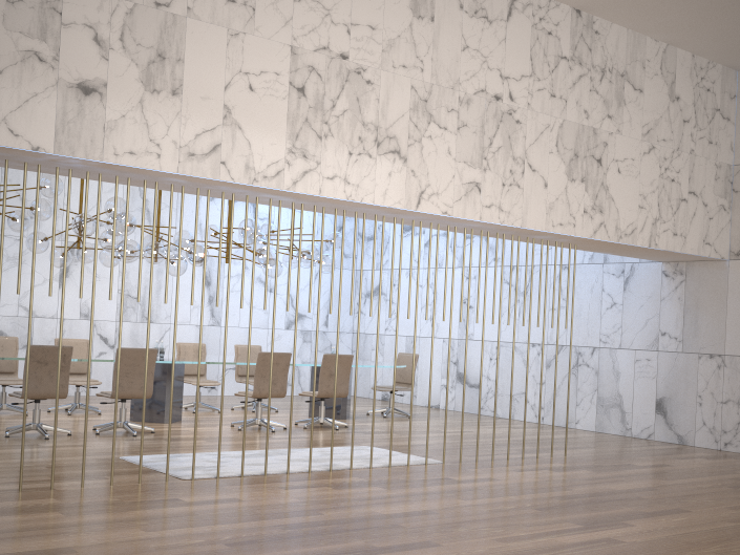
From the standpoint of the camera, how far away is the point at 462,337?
1612cm

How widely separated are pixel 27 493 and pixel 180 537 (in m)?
1.74

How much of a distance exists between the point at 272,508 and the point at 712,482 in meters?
4.88

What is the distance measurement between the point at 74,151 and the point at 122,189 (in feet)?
29.3

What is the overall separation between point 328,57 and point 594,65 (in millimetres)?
3740

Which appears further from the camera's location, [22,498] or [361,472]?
[361,472]

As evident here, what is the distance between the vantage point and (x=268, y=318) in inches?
681

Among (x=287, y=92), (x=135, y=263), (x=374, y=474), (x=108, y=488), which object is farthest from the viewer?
(x=135, y=263)

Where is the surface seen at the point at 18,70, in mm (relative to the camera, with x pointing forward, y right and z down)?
(6616, -2499, -1468)

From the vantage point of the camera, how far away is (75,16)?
6882mm

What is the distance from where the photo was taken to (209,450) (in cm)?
955

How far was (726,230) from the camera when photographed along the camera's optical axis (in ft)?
40.4

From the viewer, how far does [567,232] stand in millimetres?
10333

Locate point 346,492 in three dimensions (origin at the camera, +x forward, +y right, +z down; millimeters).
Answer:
(7557, -189, 1762)

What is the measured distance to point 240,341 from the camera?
55.6ft

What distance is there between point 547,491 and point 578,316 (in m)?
6.37

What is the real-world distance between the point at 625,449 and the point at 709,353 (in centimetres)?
190

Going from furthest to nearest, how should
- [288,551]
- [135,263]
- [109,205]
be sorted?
[135,263]
[109,205]
[288,551]

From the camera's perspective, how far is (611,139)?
10828 millimetres

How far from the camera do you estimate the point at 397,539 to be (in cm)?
595

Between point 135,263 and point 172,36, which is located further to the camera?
point 135,263

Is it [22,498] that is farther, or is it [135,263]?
[135,263]

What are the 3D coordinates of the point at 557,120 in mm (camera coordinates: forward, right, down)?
(10246, 2040, -1708)
